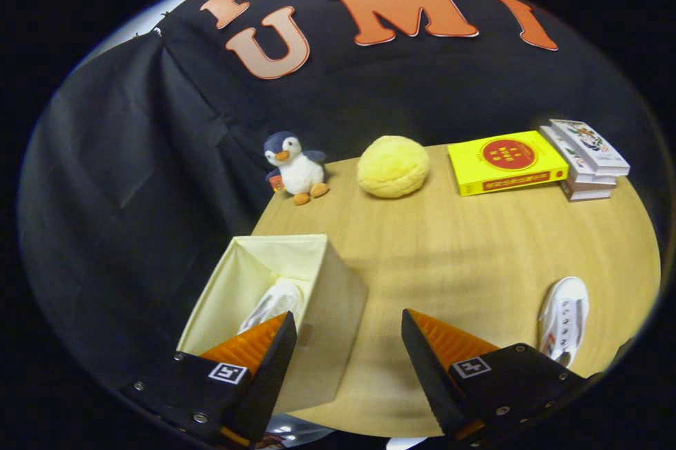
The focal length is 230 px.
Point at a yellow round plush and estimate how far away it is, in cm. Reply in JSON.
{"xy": [392, 166], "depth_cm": 42.7}
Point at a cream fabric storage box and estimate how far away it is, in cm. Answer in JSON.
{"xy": [337, 290], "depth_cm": 26.4}
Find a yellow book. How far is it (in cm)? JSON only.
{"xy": [506, 161], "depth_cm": 37.2}
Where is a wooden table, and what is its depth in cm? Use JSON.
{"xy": [468, 256], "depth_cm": 33.9}
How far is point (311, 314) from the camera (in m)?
0.209
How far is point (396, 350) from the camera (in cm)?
28.0
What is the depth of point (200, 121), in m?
0.696
